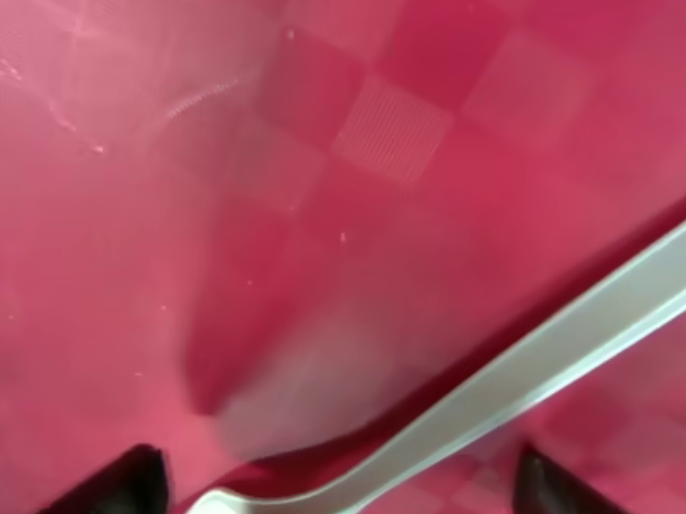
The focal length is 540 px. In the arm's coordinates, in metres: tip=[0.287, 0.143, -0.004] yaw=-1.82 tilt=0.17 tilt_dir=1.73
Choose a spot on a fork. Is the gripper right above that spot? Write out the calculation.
Fork: at (556, 341)
Going straight down, the gripper lands at: (339, 446)
Offset right in the image: about 0.033 m
Offset up in the image: about 0.029 m
Image right, in the arm's axes = (cos(yaw), sin(yaw)) = (cos(-1.82), sin(-1.82)) = (-0.247, -0.969)
Image up, in the arm's axes = (-sin(yaw), cos(yaw)) = (0.969, -0.247)
Move = offset right * image right + offset up * image up = 0.033 * (-0.247, -0.969) + 0.029 * (0.969, -0.247) = (0.020, -0.039) m
New position = tip + move = (0.287, 0.143) + (0.020, -0.039) = (0.307, 0.104) m
Length of the move = sqrt(0.020^2 + (-0.039)^2) = 0.044 m
Lined up (within 0.02 m)? 0.044 >= 0.02, so no
